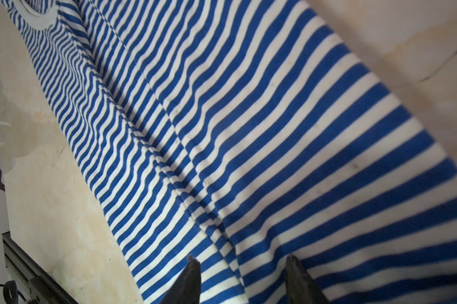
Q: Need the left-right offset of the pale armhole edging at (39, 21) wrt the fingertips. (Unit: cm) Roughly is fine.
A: 23 cm to the left, roughly.
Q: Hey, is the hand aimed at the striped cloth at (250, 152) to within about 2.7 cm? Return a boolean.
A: False
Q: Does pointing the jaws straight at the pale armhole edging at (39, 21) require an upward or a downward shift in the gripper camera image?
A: Up.
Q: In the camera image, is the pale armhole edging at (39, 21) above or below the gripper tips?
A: The pale armhole edging at (39, 21) appears above the gripper tips in the camera image.
